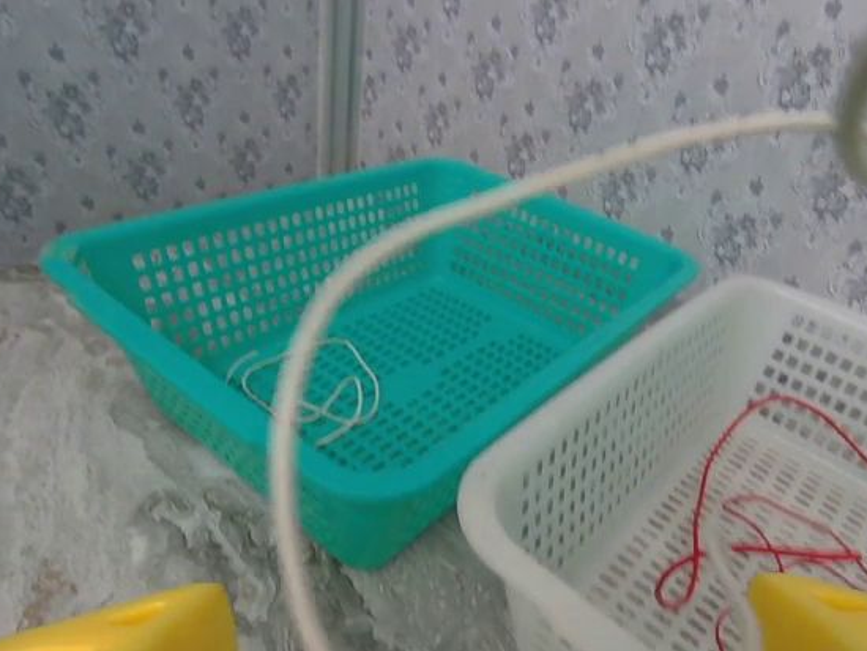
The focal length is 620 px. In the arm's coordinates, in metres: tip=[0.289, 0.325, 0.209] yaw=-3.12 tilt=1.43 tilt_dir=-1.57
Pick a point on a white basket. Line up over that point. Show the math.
White basket: pixel (576, 508)
Spot straight below the gripper: below the image
Offset right in the image ≈ 0.068 m
Offset up in the image ≈ 0.166 m
Image right, in the arm's axes = (cos(yaw), sin(yaw)) = (cos(-3.12), sin(-3.12)) = (-1.000, -0.022)
Image up, in the arm's axes = (-sin(yaw), cos(yaw)) = (0.022, -1.000)
Move = offset right · image right + offset up · image up = 0.068 · (-1.000, -0.022) + 0.166 · (0.022, -1.000) = (-0.064, -0.167) m
Target = tip + move = (0.289, 0.325) + (-0.064, -0.167) = (0.225, 0.158) m
Distance to move = √((-0.064)² + (-0.167)²) = 0.179 m
Lined up already (within 0.02 m)? 0.179 ≥ 0.02, so no
